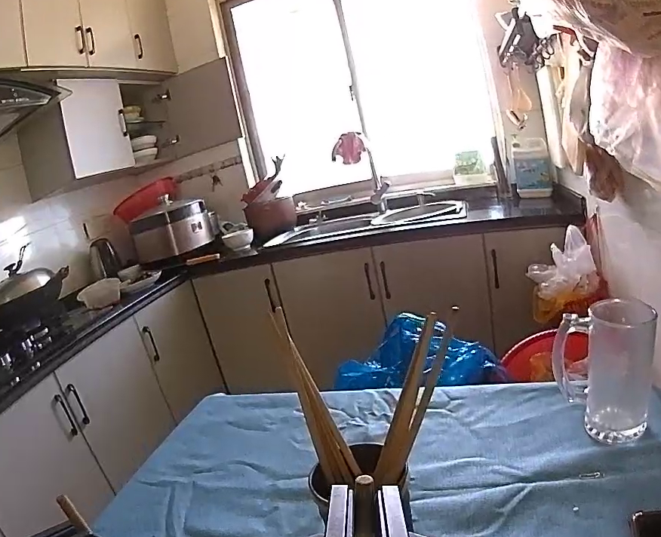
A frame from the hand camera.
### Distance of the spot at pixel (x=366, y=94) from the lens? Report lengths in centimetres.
about 202.8cm

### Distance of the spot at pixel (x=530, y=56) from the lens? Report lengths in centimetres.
about 154.1cm

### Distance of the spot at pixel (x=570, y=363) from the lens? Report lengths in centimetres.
about 90.1cm

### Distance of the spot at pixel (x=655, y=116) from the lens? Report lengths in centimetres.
about 53.3cm

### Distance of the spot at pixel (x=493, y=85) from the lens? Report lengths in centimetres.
about 174.4cm

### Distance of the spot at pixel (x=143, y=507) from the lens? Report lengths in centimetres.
about 49.1cm

